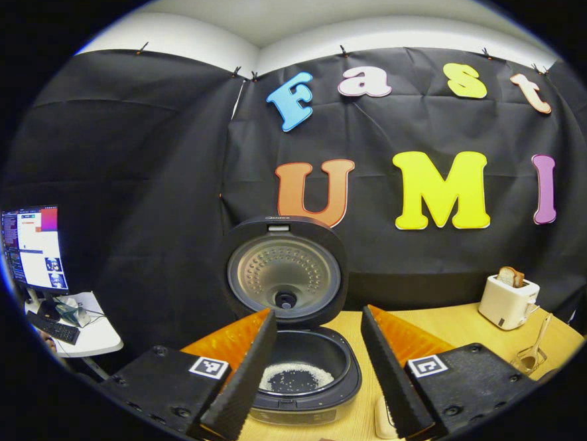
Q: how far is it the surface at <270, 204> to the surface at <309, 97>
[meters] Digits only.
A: 0.537
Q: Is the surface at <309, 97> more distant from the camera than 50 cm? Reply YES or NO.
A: YES
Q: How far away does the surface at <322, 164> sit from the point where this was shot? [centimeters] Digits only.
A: 71.7
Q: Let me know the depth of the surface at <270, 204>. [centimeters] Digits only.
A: 78.1
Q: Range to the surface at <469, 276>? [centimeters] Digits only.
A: 47.1
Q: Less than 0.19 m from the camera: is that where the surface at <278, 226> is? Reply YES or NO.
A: NO
